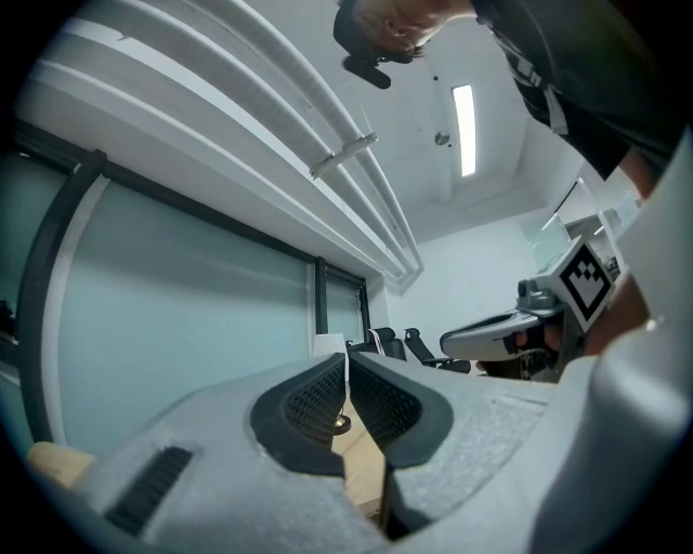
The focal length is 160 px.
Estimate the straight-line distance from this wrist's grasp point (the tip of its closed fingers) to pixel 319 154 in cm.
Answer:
96.5

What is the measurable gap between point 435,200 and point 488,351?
367.7 centimetres

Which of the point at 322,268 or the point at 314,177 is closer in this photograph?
the point at 314,177

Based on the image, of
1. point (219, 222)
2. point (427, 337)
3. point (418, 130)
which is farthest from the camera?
point (427, 337)

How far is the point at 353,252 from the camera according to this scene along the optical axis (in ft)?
4.980

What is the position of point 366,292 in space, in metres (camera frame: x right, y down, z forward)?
(0.250, 0.236, 2.145)

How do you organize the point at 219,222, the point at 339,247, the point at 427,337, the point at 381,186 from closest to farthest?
the point at 219,222, the point at 381,186, the point at 339,247, the point at 427,337

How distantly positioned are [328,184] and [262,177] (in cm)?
39.8

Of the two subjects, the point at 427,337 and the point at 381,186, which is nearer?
the point at 381,186

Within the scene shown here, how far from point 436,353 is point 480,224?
7.974 feet

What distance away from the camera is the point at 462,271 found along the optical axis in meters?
2.471

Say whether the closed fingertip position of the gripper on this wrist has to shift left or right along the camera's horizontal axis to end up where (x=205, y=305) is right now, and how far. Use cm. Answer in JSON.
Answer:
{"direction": "left", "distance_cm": 74.2}

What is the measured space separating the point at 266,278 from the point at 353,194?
831 millimetres

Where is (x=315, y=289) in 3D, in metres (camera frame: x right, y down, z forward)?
(-0.276, 0.126, 1.391)

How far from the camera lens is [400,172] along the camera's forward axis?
233.8 cm

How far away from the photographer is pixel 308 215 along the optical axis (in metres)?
1.057

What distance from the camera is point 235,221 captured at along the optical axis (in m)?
0.864

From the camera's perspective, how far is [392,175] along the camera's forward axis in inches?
94.51

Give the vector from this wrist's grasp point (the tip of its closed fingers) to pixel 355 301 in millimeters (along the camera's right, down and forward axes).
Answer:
(93, 280, 1924)

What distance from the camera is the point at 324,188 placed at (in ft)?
3.413

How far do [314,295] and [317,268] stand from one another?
0.795 feet

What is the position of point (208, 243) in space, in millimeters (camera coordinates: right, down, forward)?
(-781, -174, 749)

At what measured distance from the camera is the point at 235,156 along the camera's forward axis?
0.631 m

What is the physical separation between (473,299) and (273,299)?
284.7 cm

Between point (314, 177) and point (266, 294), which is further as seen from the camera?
point (266, 294)

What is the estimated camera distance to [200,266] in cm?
69.7

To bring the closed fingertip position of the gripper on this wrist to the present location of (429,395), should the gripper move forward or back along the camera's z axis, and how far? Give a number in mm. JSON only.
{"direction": "back", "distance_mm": 54}
